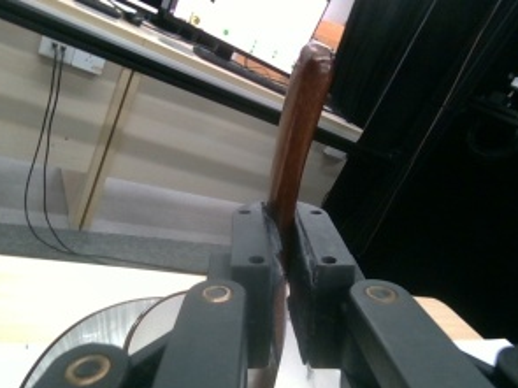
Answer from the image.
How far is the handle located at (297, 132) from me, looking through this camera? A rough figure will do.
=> 9 centimetres
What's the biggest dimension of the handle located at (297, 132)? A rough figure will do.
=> 4 centimetres
